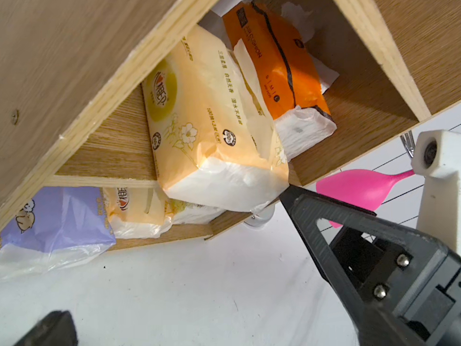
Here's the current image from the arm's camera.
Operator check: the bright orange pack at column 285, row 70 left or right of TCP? right
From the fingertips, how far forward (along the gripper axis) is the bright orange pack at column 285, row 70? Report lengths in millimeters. 247
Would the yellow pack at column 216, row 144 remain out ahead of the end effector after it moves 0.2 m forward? nope
